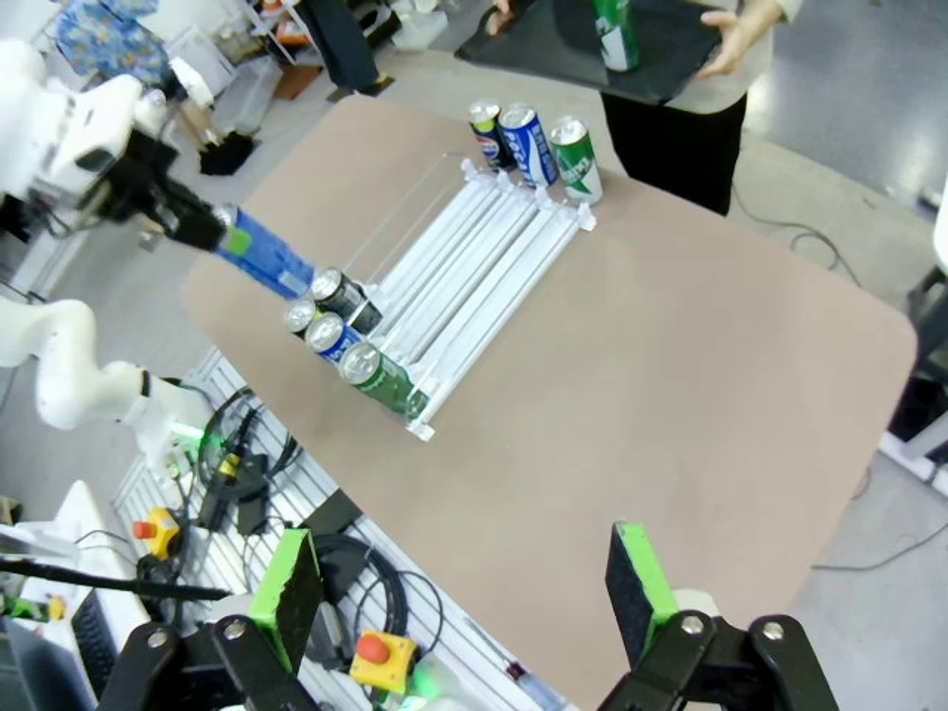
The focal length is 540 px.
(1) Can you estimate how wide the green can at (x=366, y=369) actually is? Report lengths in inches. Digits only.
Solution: 1.8
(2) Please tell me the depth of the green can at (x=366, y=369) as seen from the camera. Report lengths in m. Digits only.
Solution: 0.582
